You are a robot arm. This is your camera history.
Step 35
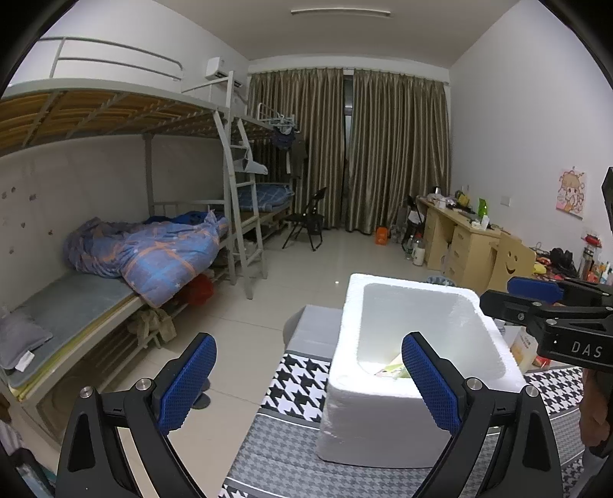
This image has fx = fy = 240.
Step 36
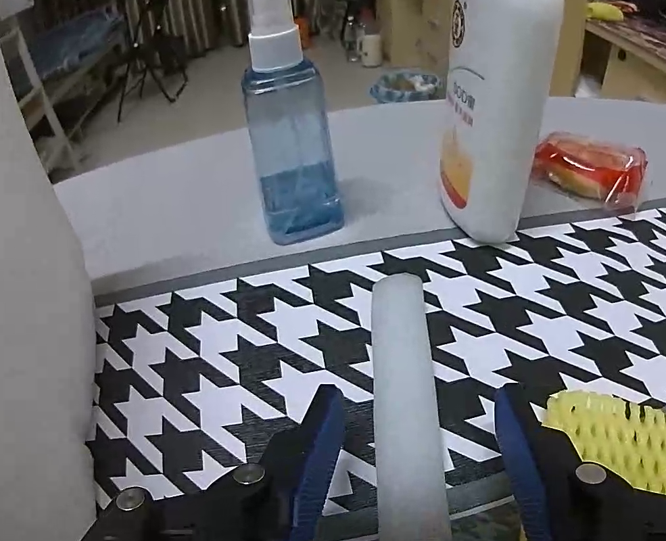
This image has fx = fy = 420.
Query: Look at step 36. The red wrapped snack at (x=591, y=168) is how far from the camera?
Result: Around 0.21 m
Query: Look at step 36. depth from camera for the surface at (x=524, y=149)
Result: Around 0.16 m
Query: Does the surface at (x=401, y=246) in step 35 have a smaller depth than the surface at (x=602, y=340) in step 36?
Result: No
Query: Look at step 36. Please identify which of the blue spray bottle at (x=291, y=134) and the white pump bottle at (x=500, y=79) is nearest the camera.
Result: The white pump bottle
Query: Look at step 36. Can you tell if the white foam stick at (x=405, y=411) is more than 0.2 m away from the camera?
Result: No
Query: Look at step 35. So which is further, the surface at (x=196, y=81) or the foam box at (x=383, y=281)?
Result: The surface at (x=196, y=81)
